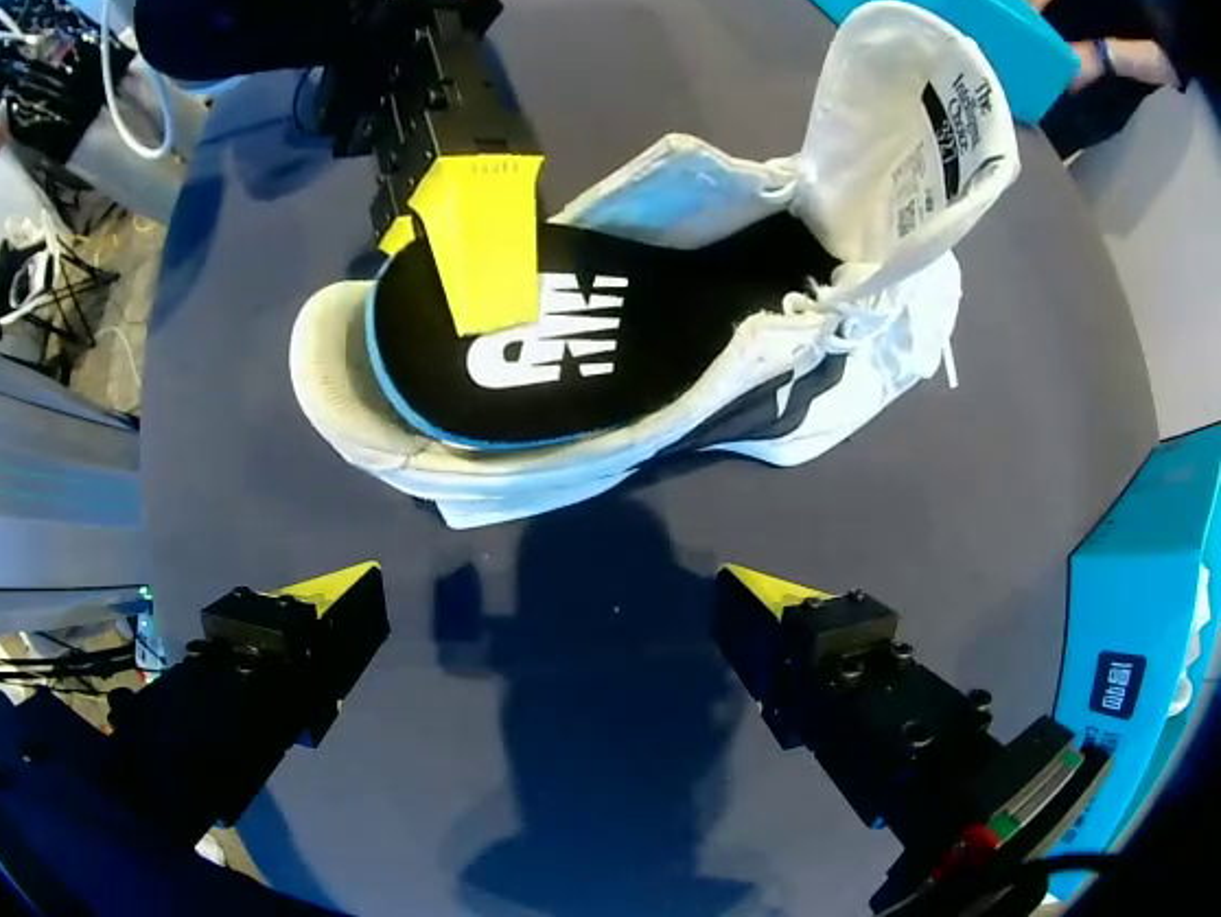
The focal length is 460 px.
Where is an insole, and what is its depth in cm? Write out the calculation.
Position in the image: (640, 316)
Edge pixels: (593, 232), (619, 425)
Size in the image = sqrt((619 - 593)**2 + (425 - 232)**2) = 195 px
True size ~ 4.9 cm
Distance from the camera = focal length * true size / size in the image = 460 * 4.9 / 195 = 11.6 cm
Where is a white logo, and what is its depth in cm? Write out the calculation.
Position in the image: (517, 357)
Edge pixels: (547, 274), (547, 381)
Size in the image = 381 - 274 = 107 px
True size ~ 2.6 cm
Distance from the camera = focal length * true size / size in the image = 460 * 2.6 / 107 = 11.2 cm
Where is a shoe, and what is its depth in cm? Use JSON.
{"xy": [688, 331], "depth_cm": 11.5}
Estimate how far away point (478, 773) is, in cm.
17.5
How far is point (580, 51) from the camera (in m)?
0.267
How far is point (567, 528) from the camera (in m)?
0.199
